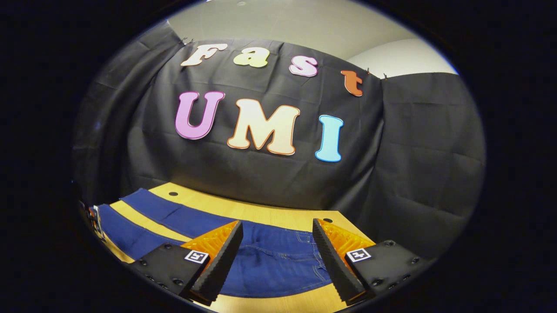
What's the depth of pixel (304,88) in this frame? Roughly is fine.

63 cm.

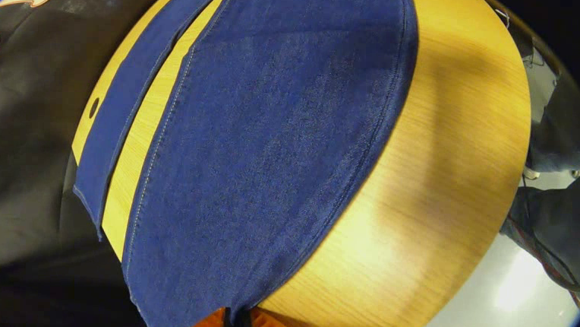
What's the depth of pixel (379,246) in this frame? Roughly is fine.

10 cm.

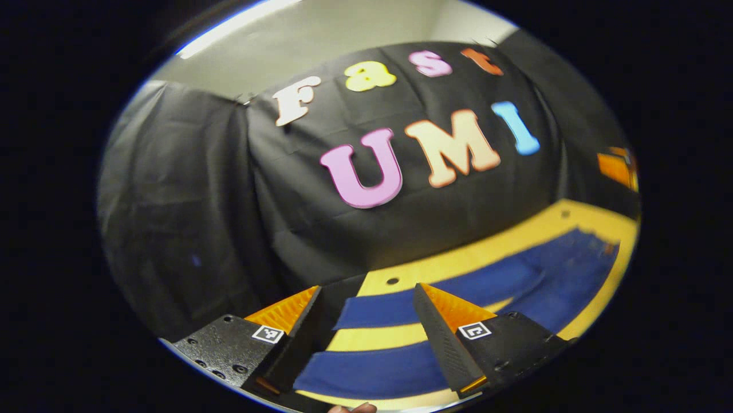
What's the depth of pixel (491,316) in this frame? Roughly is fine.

7 cm.

